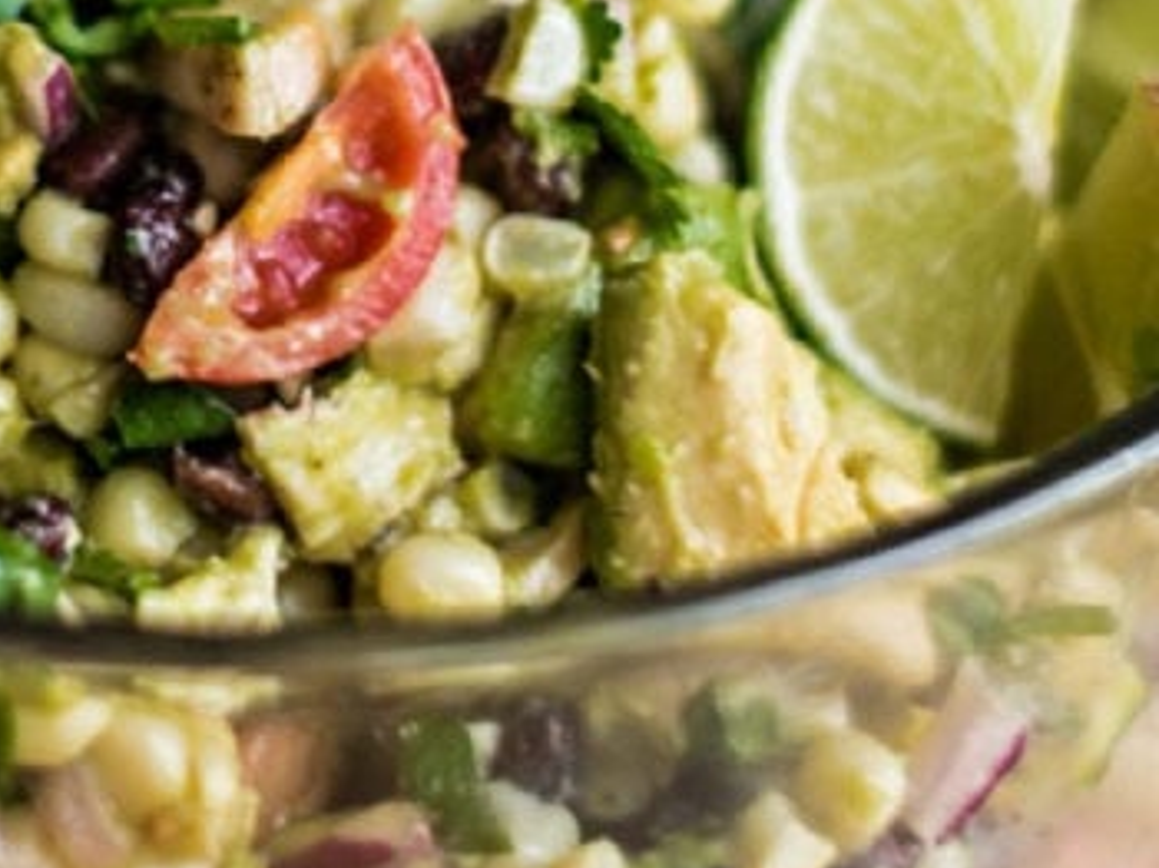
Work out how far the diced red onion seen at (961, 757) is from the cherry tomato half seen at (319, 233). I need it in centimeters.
6.4

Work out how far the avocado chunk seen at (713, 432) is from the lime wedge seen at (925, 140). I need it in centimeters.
4.8

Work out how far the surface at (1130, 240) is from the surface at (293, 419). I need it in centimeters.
7.4

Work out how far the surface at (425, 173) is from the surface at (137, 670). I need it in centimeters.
6.2

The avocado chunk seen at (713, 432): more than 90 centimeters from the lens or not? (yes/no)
No

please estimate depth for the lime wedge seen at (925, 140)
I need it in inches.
17.9

